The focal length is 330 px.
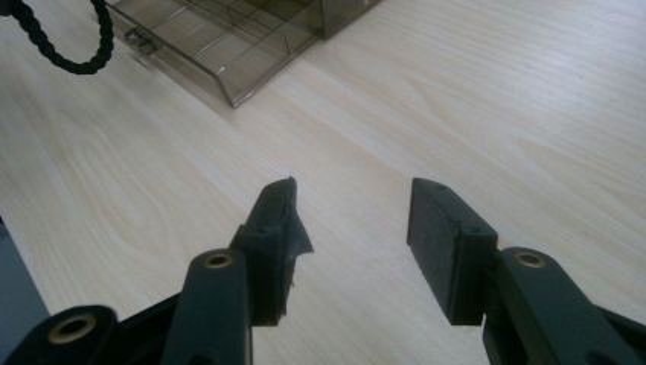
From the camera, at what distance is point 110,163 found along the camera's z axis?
230 millimetres

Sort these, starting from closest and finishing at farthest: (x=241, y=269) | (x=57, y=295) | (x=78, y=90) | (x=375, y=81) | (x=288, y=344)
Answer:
(x=241, y=269)
(x=288, y=344)
(x=57, y=295)
(x=375, y=81)
(x=78, y=90)

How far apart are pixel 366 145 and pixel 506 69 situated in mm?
120

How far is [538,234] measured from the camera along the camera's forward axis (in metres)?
0.172

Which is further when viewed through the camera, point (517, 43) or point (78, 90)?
point (78, 90)

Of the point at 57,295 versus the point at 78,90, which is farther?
the point at 78,90

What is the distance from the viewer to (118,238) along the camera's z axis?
19.8 centimetres

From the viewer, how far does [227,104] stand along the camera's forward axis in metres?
0.246

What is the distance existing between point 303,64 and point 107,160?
0.160m

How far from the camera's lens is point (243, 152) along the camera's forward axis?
0.726 feet

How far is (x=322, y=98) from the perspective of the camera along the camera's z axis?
0.239 metres

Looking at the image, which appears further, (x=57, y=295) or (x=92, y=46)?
(x=92, y=46)

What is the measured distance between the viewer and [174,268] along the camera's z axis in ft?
0.602

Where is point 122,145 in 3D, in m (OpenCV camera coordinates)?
(-0.144, -0.028, 0.238)

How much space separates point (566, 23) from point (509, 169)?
15.0 cm

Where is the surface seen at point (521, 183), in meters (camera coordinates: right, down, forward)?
(0.115, 0.000, 0.188)

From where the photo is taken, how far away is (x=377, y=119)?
0.734 feet

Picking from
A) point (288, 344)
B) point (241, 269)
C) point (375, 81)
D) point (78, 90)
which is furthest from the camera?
point (78, 90)

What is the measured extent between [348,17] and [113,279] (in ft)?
0.835

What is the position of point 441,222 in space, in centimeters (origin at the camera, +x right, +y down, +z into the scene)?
(3.0, 1.0, 8.2)

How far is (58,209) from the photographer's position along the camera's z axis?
214 mm

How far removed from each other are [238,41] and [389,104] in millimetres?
147

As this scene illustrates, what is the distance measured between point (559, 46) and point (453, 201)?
0.768 ft
